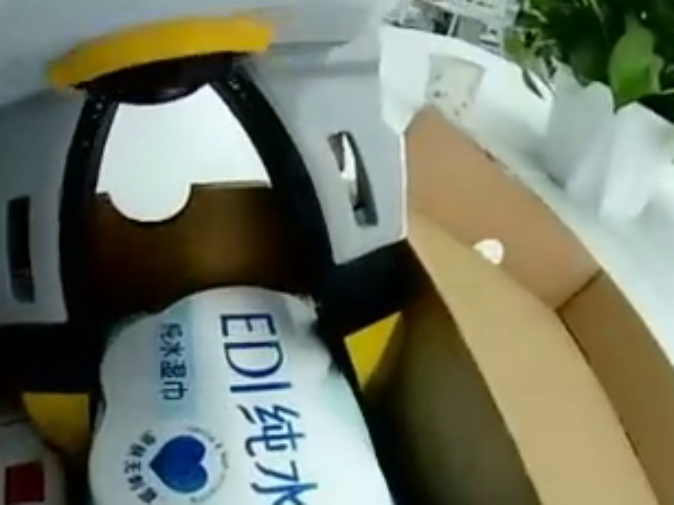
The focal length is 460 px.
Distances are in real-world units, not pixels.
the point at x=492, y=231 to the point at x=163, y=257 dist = 5.5 inches
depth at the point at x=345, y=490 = 3.9 inches
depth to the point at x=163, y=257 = 6.2 inches
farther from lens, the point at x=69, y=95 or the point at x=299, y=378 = The point at x=299, y=378
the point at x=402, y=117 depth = 21.3 inches
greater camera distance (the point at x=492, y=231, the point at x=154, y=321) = The point at x=492, y=231
